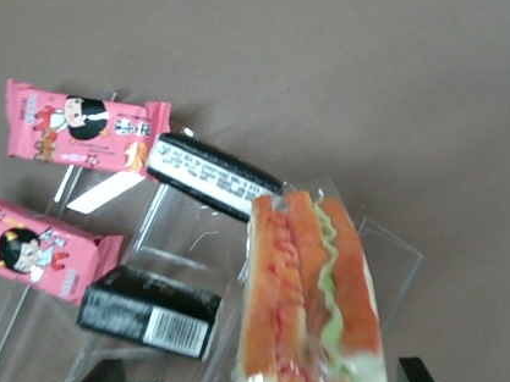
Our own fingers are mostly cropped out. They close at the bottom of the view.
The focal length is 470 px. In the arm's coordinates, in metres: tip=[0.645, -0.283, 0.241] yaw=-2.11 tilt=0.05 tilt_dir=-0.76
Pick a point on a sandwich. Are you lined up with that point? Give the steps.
Sandwich: at (307, 325)
Going straight down, the gripper lands at: (265, 362)
Gap right in the image ≈ 0.015 m
Gap up in the image ≈ 0.008 m
Image right, in the arm's axes = (cos(yaw), sin(yaw)) = (cos(-2.11), sin(-2.11)) = (-0.513, -0.858)
Image up, in the arm's axes = (-sin(yaw), cos(yaw)) = (0.858, -0.513)
Move = gap right * image right + gap up * image up = 0.015 * (-0.513, -0.858) + 0.008 * (0.858, -0.513) = (-0.001, -0.017) m
Target = tip + move = (0.645, -0.283) + (-0.001, -0.017) = (0.644, -0.300) m
Length of the move = sqrt((-0.001)^2 + (-0.017)^2) = 0.017 m
Lined up (within 0.02 m)? 0.017 < 0.02, so yes
